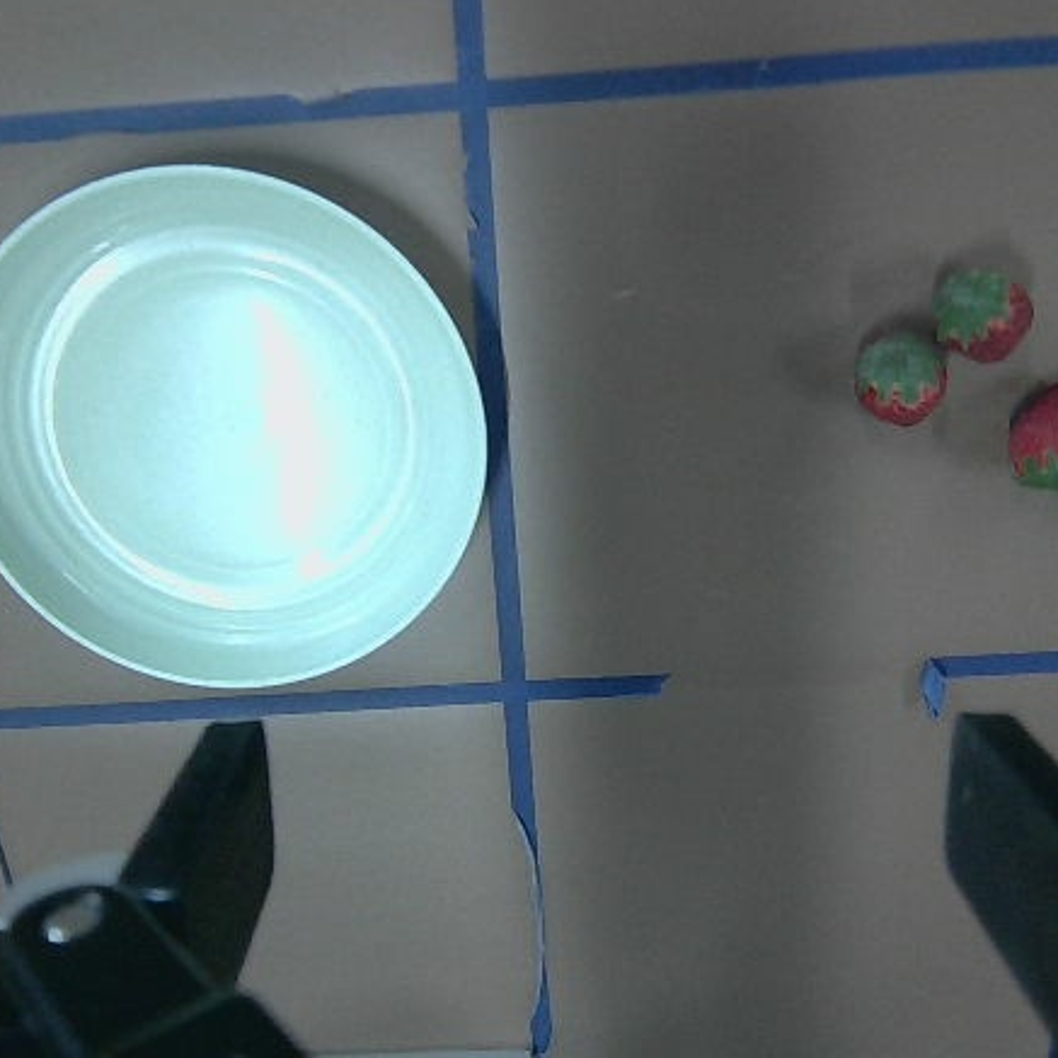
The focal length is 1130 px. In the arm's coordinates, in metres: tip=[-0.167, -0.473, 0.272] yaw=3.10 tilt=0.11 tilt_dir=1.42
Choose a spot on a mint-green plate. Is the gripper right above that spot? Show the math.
Mint-green plate: pixel (211, 422)
Going straight down, the gripper lands at: (580, 349)
Offset right in the image ≈ -0.139 m
Offset up in the image ≈ -0.025 m
Image right, in the arm's axes = (cos(yaw), sin(yaw)) = (cos(3.10), sin(3.10)) = (-0.999, 0.042)
Image up, in the arm's axes = (-sin(yaw), cos(yaw)) = (-0.042, -0.999)
Move = offset right × image right + offset up × image up = -0.139 × (-0.999, 0.042) + (-0.025) × (-0.042, -0.999) = (0.140, 0.019) m
Target = tip + move = (-0.167, -0.473) + (0.140, 0.019) = (-0.027, -0.454) m
Length of the move = √(0.140² + 0.019²) = 0.141 m
Lined up (within 0.02 m)? 0.141 ≥ 0.02, so no
